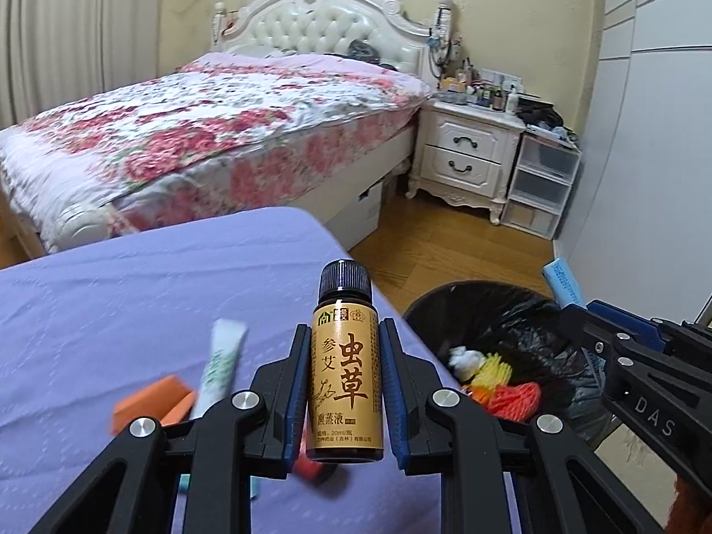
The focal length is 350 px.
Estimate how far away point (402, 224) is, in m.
1.640
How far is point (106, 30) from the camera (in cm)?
182.5
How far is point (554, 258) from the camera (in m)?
1.492
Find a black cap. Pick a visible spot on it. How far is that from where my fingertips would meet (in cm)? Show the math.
Where the fingertips would meet: pixel (343, 338), depth ≈ 13.1 cm
Black cap: pixel (344, 275), depth ≈ 12.4 cm
Ahead = object depth - fingertip depth = 12.4 - 13.1 = -0.7 cm
Right of the fingertips ≈ 0.0 cm
Down from the fingertips ≈ -2.5 cm
Total distance = √(ahead² + right² + down²) = √((-0.7)² + 0.0² + (-2.5)²) = 2.6 cm
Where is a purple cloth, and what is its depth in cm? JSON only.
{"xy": [91, 344], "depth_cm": 21.4}
